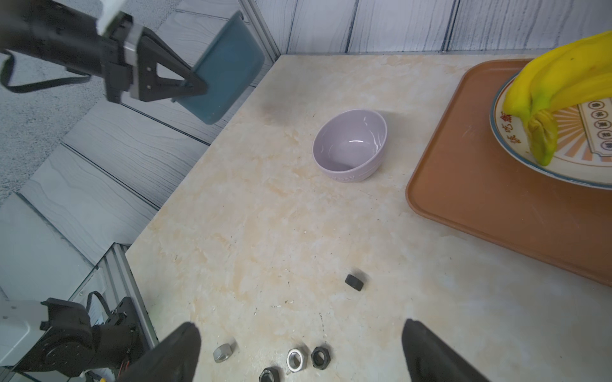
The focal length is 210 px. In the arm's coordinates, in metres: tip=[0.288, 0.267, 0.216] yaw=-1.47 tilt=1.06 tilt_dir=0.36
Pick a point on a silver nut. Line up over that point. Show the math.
Silver nut: at (222, 353)
Going straight down, the gripper lands at: (375, 337)
Gap right in the picture: about -0.217 m
Gap up in the picture: about -0.019 m
Picture right, in the arm's axes = (cos(yaw), sin(yaw)) = (cos(-1.47), sin(-1.47)) = (0.101, -0.995)
Picture up, in the arm's axes = (-sin(yaw), cos(yaw)) = (0.995, 0.101)
Move = gap right * picture right + gap up * picture up = -0.217 * (0.101, -0.995) + (-0.019) * (0.995, 0.101) = (-0.041, 0.214) m
Target = tip + move = (0.288, 0.267) + (-0.041, 0.214) = (0.247, 0.481) m
Distance to move = sqrt((-0.041)^2 + 0.214^2) = 0.218 m
Lined up before the move (within 0.02 m)? 0.218 >= 0.02, so no
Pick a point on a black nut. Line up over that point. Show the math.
Black nut: at (319, 357)
Going straight down, the gripper lands at: (375, 337)
Gap right in the picture: about -0.071 m
Gap up in the picture: about -0.020 m
Picture right, in the arm's axes = (cos(yaw), sin(yaw)) = (cos(-1.47), sin(-1.47)) = (0.101, -0.995)
Picture up, in the arm's axes = (-sin(yaw), cos(yaw)) = (0.995, 0.101)
Move = gap right * picture right + gap up * picture up = -0.071 * (0.101, -0.995) + (-0.020) * (0.995, 0.101) = (-0.027, 0.069) m
Target = tip + move = (0.288, 0.267) + (-0.027, 0.069) = (0.261, 0.336) m
Distance to move = sqrt((-0.027)^2 + 0.069^2) = 0.074 m
Lined up before the move (within 0.02 m)? 0.074 >= 0.02, so no
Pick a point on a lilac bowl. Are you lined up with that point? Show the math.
Lilac bowl: at (349, 144)
Going straight down, the gripper lands at: (375, 337)
Gap right in the picture: about 0.005 m (as if seen from straight overhead; perspective puts the point's pixel left of the landing spot)
Gap up in the picture: about 0.266 m
Picture right, in the arm's axes = (cos(yaw), sin(yaw)) = (cos(-1.47), sin(-1.47)) = (0.101, -0.995)
Picture up, in the arm's axes = (-sin(yaw), cos(yaw)) = (0.995, 0.101)
Move = gap right * picture right + gap up * picture up = 0.005 * (0.101, -0.995) + 0.266 * (0.995, 0.101) = (0.265, 0.022) m
Target = tip + move = (0.288, 0.267) + (0.265, 0.022) = (0.553, 0.289) m
Distance to move = sqrt(0.265^2 + 0.022^2) = 0.266 m
Lined up (within 0.02 m)? 0.266 >= 0.02, so no
